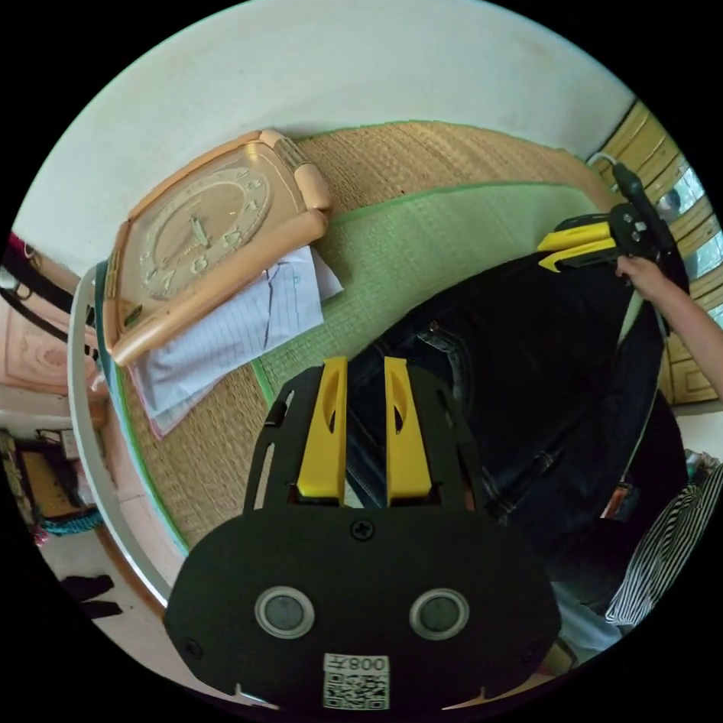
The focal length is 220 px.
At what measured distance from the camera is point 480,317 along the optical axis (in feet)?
0.98

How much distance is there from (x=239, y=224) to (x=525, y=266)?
513 mm

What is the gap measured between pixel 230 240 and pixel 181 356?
19.5 cm

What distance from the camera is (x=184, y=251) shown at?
0.869ft

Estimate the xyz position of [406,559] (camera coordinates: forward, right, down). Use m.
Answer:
(0.039, 0.011, 0.049)

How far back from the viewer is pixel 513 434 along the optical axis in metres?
0.26

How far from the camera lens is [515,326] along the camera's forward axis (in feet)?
0.98

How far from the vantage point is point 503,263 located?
0.32 metres

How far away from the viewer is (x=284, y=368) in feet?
0.94

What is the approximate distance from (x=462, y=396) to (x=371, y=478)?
0.17 metres

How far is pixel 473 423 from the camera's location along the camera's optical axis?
26.6 cm

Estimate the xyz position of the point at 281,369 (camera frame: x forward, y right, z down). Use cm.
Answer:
(28.5, -11.0, 1.1)

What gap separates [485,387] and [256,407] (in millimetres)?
328

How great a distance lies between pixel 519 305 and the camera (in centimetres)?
30.5

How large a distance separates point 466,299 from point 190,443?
49.2 centimetres

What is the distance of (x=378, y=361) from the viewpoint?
284mm

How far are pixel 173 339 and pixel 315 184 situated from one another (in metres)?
0.32

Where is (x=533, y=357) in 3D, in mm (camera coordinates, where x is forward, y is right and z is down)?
(287, 282, -9)
